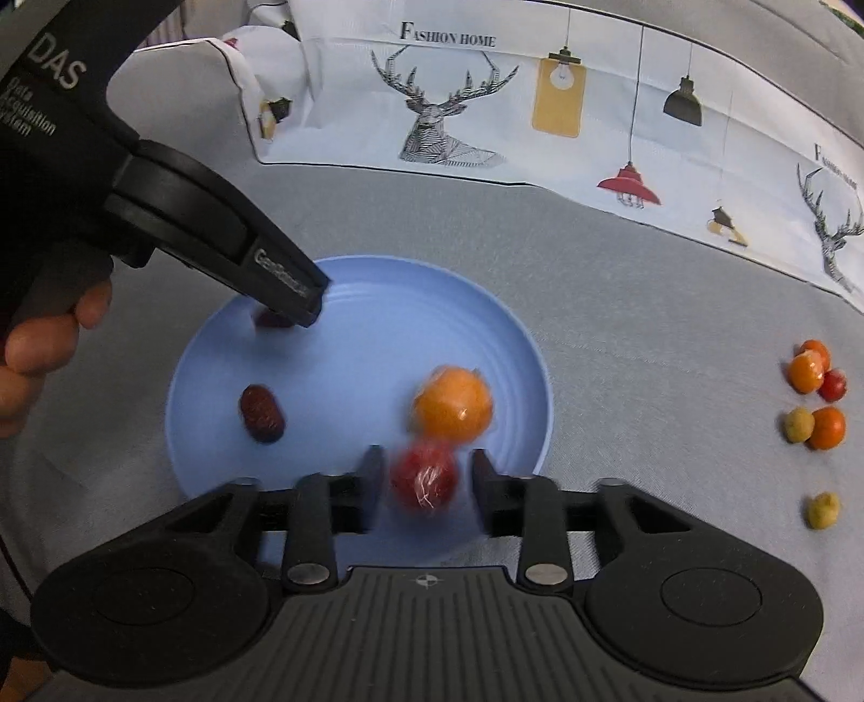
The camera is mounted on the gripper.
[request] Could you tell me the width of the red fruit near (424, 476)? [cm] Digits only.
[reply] 3.2
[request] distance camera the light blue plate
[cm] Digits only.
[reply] 22.0
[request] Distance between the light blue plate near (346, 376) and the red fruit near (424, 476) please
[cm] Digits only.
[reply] 8.0
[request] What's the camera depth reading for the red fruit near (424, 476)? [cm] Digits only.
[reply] 16.6
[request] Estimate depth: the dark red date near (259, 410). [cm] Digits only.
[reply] 18.7
